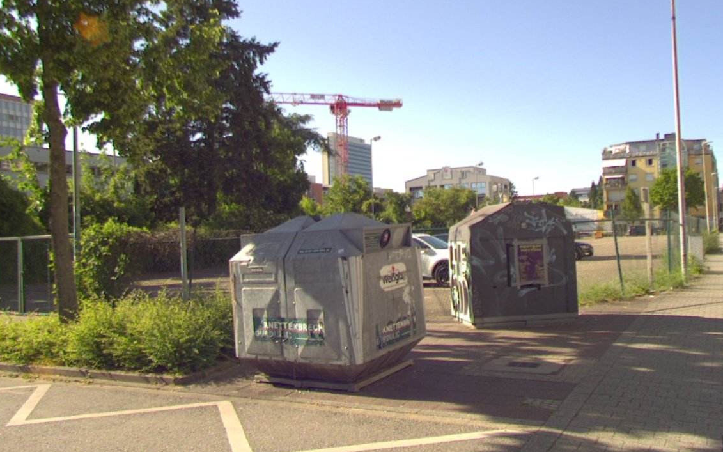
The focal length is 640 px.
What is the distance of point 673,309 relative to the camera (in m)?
10.7

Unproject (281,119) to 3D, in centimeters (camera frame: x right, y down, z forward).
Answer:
(-784, -1012, 6216)

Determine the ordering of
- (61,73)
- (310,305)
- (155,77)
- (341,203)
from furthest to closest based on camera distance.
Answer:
(341,203)
(155,77)
(61,73)
(310,305)

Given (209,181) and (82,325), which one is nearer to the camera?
(82,325)

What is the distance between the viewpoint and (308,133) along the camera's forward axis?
60273 mm

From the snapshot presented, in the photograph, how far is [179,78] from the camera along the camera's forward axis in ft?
32.8

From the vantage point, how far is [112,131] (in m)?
7.70

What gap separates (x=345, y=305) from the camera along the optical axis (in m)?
5.69

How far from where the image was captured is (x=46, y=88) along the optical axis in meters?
8.79

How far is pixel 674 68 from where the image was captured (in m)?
14.8

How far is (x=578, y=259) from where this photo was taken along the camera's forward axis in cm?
947

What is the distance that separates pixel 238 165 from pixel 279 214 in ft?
21.8

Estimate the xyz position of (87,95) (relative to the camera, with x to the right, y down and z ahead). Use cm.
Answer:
(-337, -156, 778)

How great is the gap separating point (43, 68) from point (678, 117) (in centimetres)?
1328

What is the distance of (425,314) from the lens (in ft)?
22.3

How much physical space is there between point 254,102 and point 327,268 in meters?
38.4

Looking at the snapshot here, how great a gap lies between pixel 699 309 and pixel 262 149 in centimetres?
3450

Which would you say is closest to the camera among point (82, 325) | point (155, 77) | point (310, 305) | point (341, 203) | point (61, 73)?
point (310, 305)

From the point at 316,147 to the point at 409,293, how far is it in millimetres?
58086

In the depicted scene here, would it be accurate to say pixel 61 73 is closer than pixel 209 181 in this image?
Yes

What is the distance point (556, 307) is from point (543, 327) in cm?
36

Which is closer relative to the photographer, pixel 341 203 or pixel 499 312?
pixel 499 312

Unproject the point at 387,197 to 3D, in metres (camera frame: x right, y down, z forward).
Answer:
(2.58, -2.82, 64.06)
